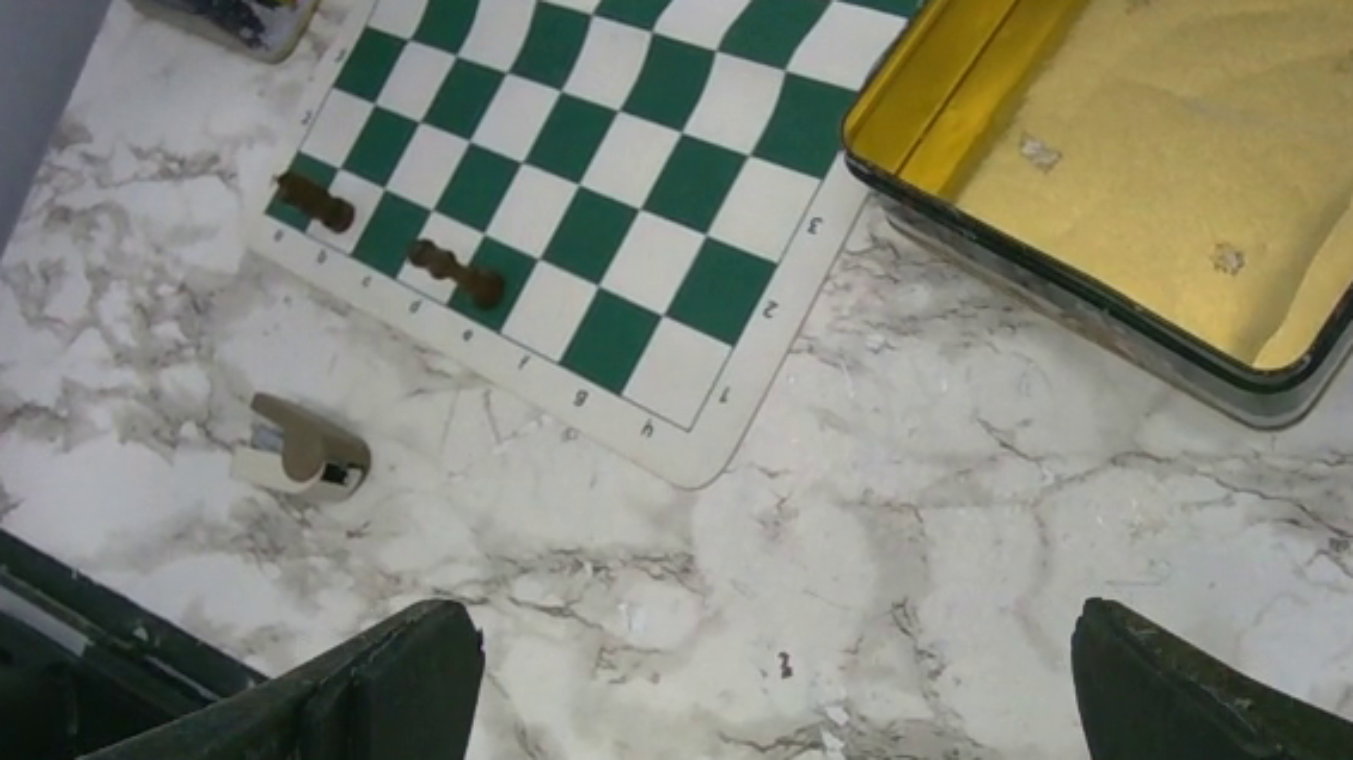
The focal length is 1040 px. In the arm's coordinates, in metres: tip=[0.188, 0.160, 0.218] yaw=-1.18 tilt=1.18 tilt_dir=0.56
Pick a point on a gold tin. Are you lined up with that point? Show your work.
Gold tin: pixel (1191, 96)
Spot straight below the gripper: (1043, 711)
Offset right in the image ≈ 0.067 m
Offset up in the image ≈ 0.203 m
Image right, in the arm's axes = (cos(yaw), sin(yaw)) = (cos(-1.18), sin(-1.18)) = (0.381, -0.925)
Image up, in the arm's axes = (-sin(yaw), cos(yaw)) = (0.925, 0.381)
Move = offset right * image right + offset up * image up = 0.067 * (0.381, -0.925) + 0.203 * (0.925, 0.381) = (0.213, 0.015) m
Target = tip + move = (0.188, 0.160) + (0.213, 0.015) = (0.401, 0.175) m
Distance to move = sqrt(0.213^2 + 0.015^2) = 0.214 m
Lined up (within 0.02 m)? 0.214 >= 0.02, so no
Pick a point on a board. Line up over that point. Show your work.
Board: pixel (601, 65)
Spot straight below the gripper: (1043, 711)
Offset right in the image ≈ -0.174 m
Offset up in the image ≈ 0.289 m
Image right, in the arm's axes = (cos(yaw), sin(yaw)) = (cos(-1.18), sin(-1.18)) = (0.381, -0.925)
Image up, in the arm's axes = (-sin(yaw), cos(yaw)) = (0.925, 0.381)
Move = offset right * image right + offset up * image up = -0.174 * (0.381, -0.925) + 0.289 * (0.925, 0.381) = (0.201, 0.271) m
Target = tip + move = (0.188, 0.160) + (0.201, 0.271) = (0.389, 0.431) m
Distance to move = sqrt(0.201^2 + 0.271^2) = 0.337 m
Lined up before moving (within 0.02 m)? 0.337 >= 0.02, so no
